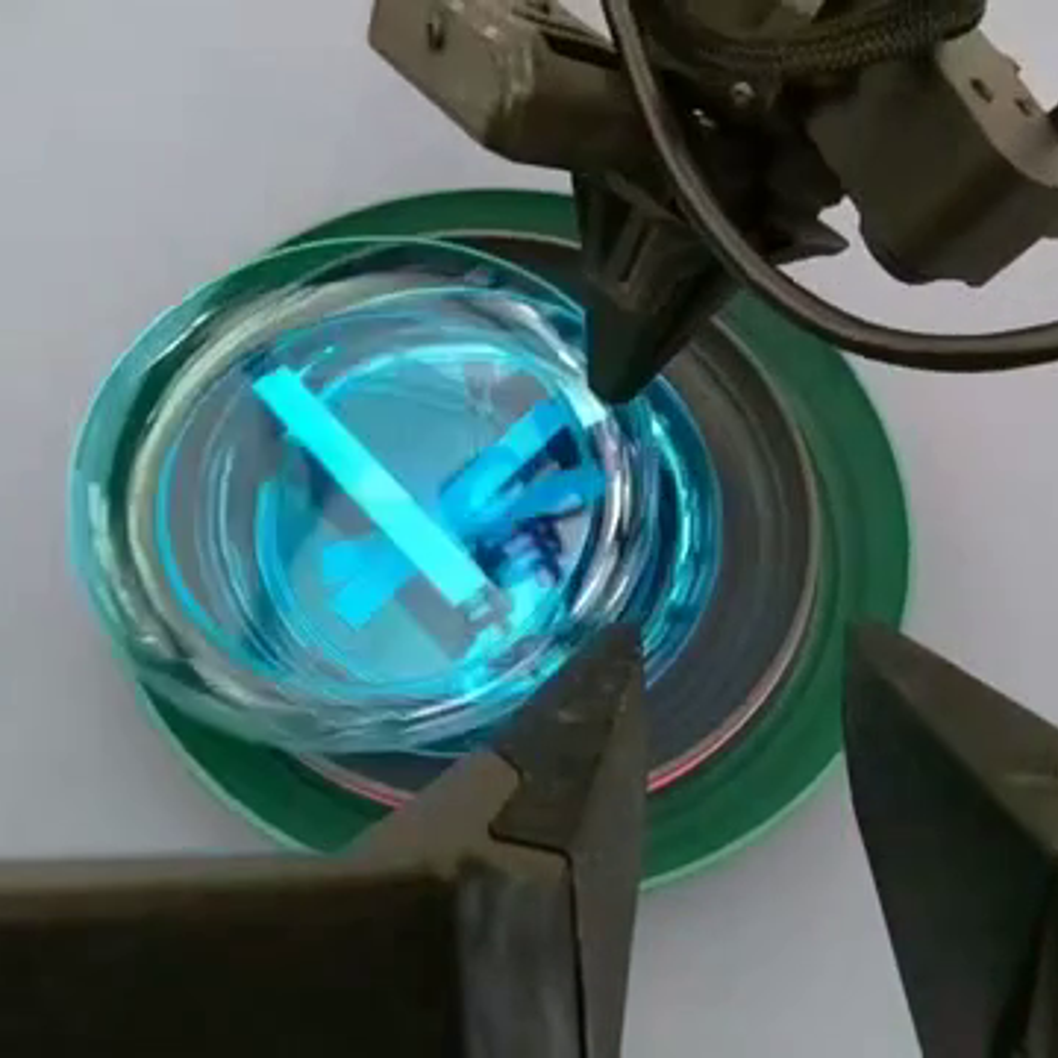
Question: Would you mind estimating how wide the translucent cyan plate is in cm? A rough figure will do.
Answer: 20cm

